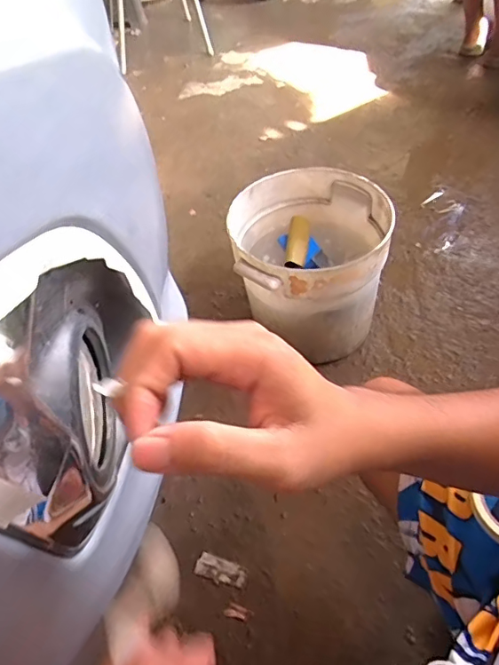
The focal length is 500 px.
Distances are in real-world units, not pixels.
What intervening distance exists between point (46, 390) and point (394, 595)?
72.0cm

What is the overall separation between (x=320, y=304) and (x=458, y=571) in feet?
1.562

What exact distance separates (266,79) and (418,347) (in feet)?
4.459

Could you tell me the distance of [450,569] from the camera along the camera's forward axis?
0.548m

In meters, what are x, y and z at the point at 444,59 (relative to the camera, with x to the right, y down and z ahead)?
(0.750, -1.054, 1.810)

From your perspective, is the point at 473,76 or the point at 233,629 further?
the point at 473,76

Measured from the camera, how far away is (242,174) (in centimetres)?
152.9

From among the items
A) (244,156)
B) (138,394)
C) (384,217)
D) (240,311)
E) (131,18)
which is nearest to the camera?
(138,394)

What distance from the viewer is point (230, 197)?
1456 mm

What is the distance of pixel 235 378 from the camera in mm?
230

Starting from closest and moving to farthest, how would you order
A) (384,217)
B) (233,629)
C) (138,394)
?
(138,394) < (233,629) < (384,217)

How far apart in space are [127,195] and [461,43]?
1.982 metres

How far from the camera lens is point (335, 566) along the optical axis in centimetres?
82.0

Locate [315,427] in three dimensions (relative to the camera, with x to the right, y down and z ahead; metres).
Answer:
(0.031, 0.044, 0.235)

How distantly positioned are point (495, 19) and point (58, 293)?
211.8 cm

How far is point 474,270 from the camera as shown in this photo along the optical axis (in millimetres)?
1167

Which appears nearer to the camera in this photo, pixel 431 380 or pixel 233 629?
pixel 233 629

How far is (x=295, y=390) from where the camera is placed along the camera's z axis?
0.233 metres

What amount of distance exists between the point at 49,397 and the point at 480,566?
1.576ft

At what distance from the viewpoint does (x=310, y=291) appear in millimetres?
863

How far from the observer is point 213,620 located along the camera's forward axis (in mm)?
798

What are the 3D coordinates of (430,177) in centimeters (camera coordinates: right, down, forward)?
(57.0, -49.1, 151.4)

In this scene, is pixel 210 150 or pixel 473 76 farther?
pixel 473 76
